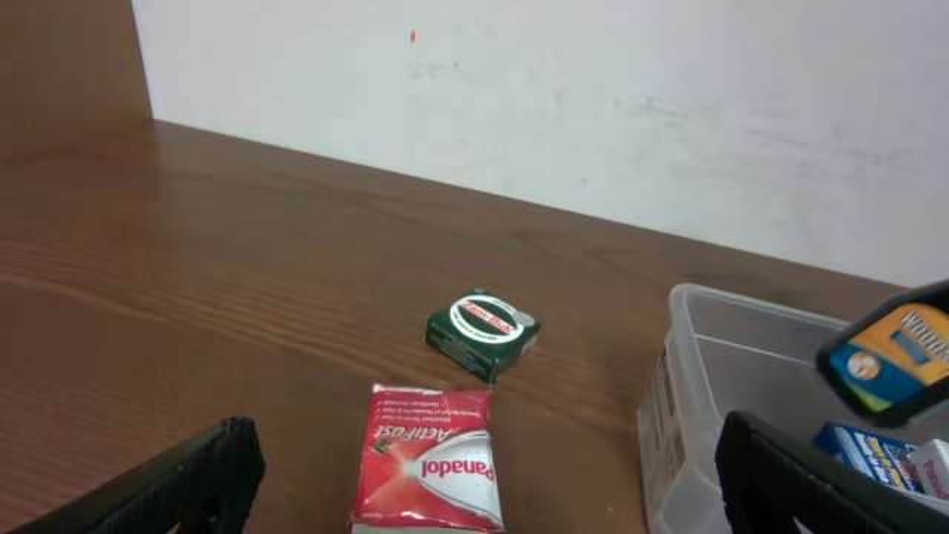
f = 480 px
* **gripper lateral delta to the small green box at (482, 333):** 3 millimeters right
* **the blue box at (875, 453) from fingertips, gripper axes:** 246 millimeters right, 161 millimeters down and 145 millimeters forward
* **axial distance tip to the small green box at (482, 333):** 216 millimeters
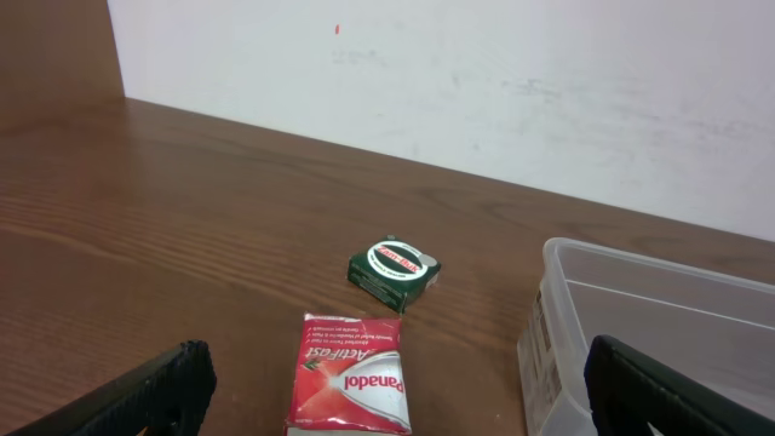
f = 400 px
* **gripper lateral delta to the small green box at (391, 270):** 1 millimeter right
* **axial distance tip to the small green box:** 218 millimeters
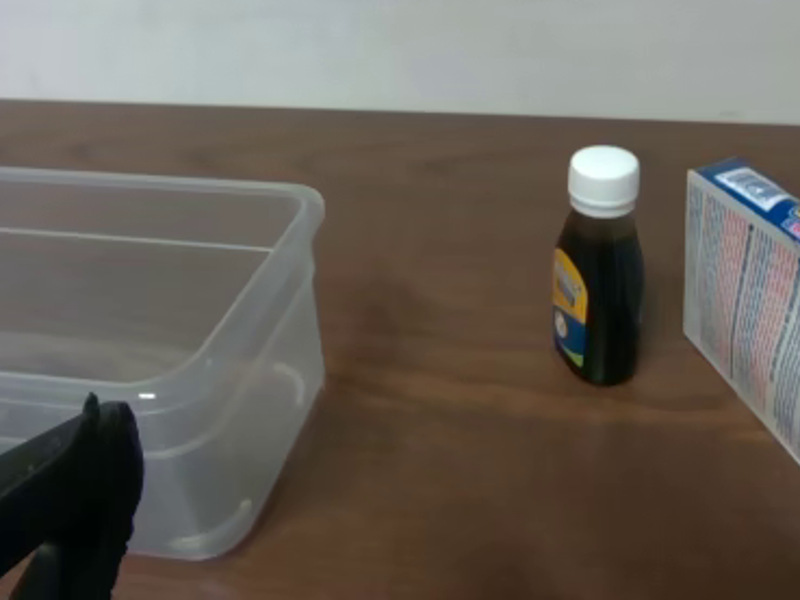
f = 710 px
* **gripper lateral delta to the white cap:** 46 millimeters right
* **axial distance tip to the white cap:** 198 millimeters
